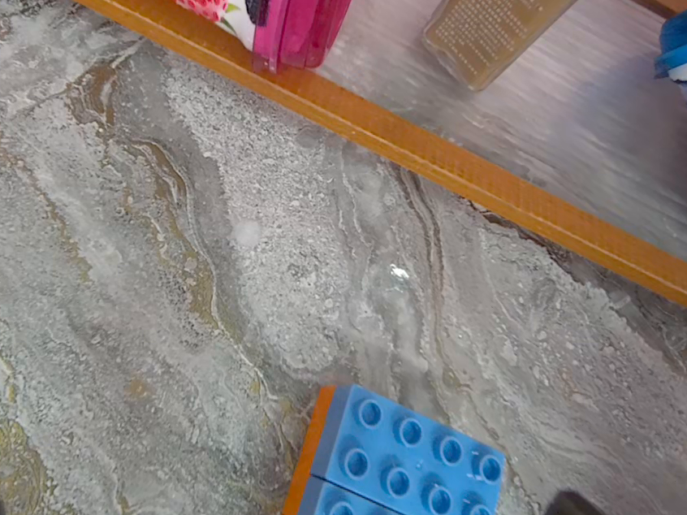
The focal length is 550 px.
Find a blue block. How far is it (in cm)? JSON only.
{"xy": [386, 454], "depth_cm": 19.0}
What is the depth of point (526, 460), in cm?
24.3
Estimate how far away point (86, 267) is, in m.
0.222
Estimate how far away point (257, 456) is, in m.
0.217
